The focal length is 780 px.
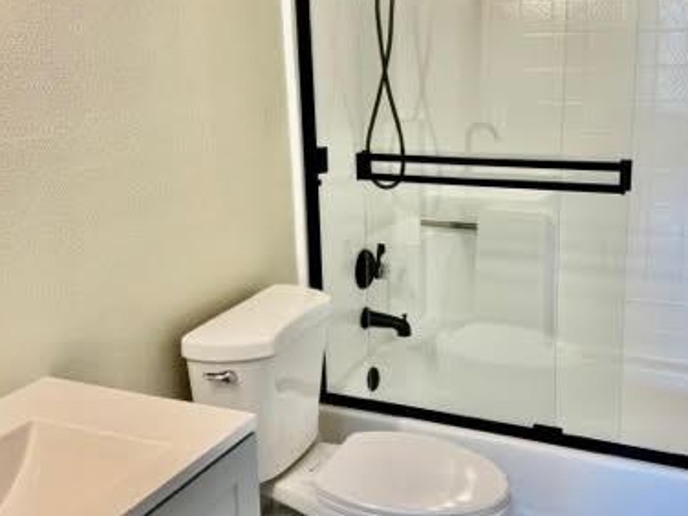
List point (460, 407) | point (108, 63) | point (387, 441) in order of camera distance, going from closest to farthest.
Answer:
point (108, 63) → point (387, 441) → point (460, 407)

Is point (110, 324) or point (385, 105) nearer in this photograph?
point (110, 324)

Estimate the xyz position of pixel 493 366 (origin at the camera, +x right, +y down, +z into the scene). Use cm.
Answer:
(51, 37, 265)

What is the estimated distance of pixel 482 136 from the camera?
2.75 meters

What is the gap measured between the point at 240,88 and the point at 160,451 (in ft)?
3.74

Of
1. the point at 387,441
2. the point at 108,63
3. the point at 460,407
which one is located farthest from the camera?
the point at 460,407

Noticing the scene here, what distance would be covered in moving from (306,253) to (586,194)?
0.98 meters

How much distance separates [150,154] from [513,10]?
59.5 inches

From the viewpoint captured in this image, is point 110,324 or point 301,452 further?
point 301,452

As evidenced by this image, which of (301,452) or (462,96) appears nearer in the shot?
(301,452)

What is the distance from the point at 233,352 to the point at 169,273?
0.27 metres

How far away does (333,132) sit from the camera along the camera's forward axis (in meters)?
2.54

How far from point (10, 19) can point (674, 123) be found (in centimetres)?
215

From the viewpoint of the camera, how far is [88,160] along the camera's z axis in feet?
5.54

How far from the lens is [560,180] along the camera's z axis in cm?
252

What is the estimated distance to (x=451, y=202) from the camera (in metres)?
2.76

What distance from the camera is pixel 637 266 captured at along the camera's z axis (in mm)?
2833

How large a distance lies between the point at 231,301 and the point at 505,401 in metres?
0.96

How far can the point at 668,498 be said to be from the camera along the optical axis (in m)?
2.10

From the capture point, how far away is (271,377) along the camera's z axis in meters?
1.92

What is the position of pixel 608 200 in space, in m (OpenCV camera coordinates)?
(0.93, -0.20, 2.69)

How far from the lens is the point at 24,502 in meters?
1.31

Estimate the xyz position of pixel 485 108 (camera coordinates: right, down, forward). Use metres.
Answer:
(0.51, -0.54, 2.78)
